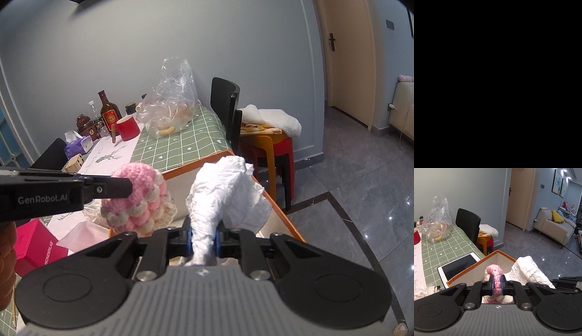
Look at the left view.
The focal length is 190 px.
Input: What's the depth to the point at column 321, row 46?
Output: 1.766 meters.
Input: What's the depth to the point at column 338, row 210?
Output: 1.059 meters.
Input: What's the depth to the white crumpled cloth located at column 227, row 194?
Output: 0.142 meters.
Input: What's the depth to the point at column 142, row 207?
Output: 0.181 meters.
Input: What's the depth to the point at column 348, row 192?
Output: 1.133 meters.
